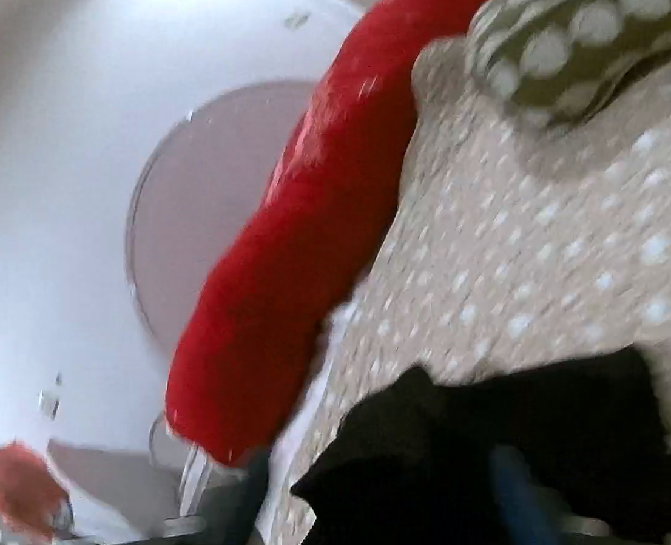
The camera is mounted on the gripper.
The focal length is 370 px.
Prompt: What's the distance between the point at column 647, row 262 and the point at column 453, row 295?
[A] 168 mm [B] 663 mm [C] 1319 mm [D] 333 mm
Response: A

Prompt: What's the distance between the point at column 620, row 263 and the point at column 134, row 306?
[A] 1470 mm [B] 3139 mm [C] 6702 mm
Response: A

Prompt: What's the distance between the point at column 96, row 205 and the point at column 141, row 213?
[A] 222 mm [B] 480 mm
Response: A

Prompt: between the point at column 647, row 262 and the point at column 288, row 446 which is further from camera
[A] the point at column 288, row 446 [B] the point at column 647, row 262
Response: A

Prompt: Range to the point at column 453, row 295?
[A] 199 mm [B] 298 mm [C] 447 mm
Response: B

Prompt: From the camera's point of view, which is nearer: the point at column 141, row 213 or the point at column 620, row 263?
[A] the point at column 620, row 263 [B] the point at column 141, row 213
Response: A

